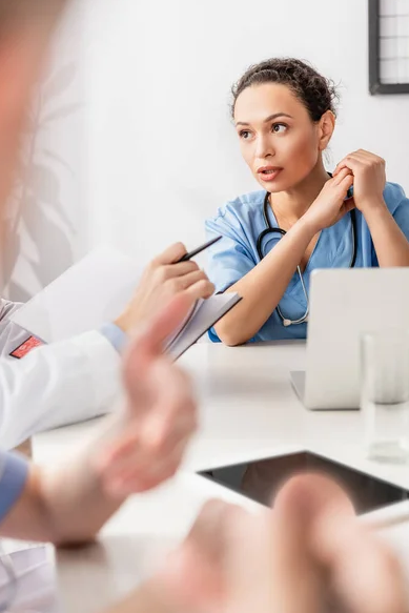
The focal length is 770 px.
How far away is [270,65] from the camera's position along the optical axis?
5.15ft

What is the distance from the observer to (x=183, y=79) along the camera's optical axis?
210cm

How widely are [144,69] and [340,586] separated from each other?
80.3 inches

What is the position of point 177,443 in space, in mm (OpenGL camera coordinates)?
(-13, -66, -374)

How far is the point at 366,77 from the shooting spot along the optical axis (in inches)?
81.7

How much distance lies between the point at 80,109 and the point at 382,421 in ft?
5.48

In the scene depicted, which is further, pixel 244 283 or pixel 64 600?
pixel 244 283

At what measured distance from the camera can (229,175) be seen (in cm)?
212

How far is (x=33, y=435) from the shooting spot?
0.72 m

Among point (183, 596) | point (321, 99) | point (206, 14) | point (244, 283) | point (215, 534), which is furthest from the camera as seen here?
point (206, 14)

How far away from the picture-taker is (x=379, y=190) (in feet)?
4.46

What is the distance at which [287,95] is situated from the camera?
4.98 feet

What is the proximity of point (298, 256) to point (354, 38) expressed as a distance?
1.05 meters

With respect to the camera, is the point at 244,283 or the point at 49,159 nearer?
the point at 244,283

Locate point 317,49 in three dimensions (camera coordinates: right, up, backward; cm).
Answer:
(30, 69, -207)

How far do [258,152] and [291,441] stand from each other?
919mm

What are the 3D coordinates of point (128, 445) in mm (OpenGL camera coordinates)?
(-35, -65, -361)

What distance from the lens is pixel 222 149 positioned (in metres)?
2.11

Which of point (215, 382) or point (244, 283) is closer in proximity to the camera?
point (215, 382)

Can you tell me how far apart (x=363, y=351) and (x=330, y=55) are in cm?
161

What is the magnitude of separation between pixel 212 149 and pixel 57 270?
1.82ft

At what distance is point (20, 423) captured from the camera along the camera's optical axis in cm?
68

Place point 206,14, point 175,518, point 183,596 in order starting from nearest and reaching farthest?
1. point 183,596
2. point 175,518
3. point 206,14
